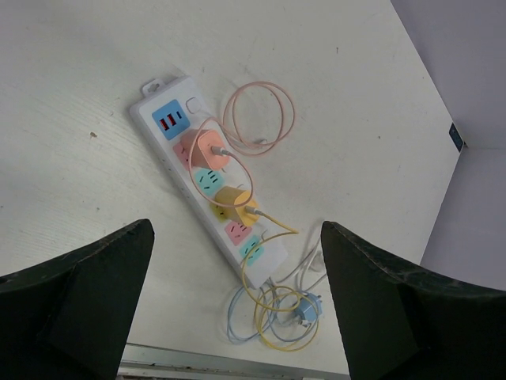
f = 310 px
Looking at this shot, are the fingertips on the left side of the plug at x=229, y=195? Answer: nope
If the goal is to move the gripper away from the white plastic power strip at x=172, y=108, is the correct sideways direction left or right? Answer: right
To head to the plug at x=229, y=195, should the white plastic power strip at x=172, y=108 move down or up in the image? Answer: down
